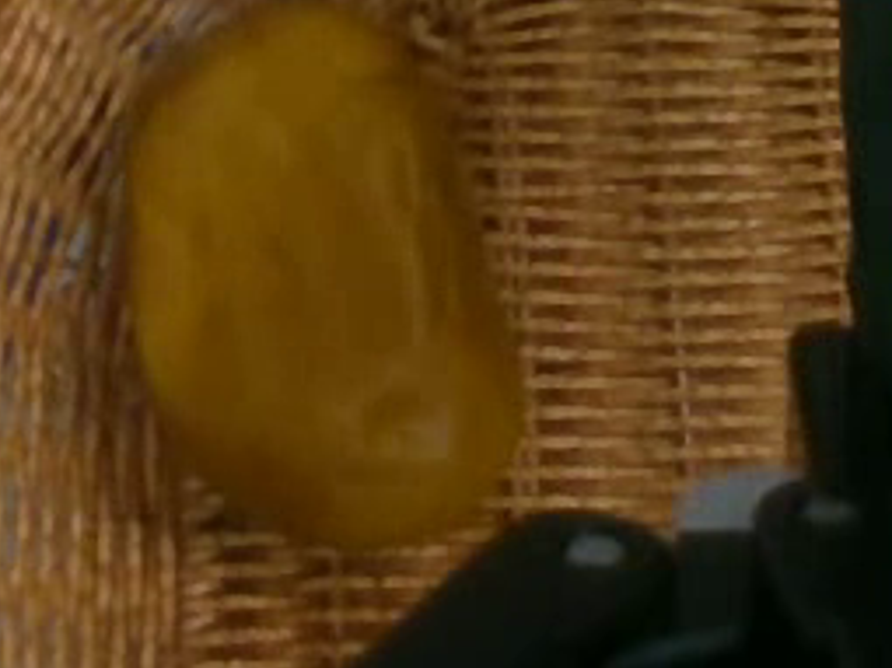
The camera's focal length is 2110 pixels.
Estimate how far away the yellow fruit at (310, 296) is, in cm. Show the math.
Physical size ≈ 8.7 cm
Edge pixels: (234, 27), (382, 545)
Size in the image = √((382 - 234)² + (545 - 27)²) = 539 px
Depth = focal length × physical size / size in the image = 2110 × 8.7 / 539 = 34.1 cm
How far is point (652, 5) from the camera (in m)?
0.387
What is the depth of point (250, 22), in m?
0.350
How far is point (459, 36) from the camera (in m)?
0.388
